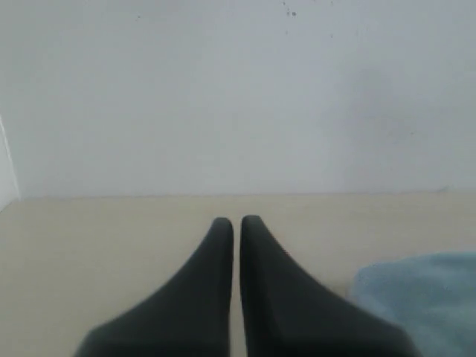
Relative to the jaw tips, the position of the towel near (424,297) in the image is lower.
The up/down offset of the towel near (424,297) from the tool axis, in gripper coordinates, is 0.20 metres down.
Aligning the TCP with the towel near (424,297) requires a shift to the right.
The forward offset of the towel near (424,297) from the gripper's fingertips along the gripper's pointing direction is 0.22 metres.
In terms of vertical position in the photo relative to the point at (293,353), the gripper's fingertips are further up.
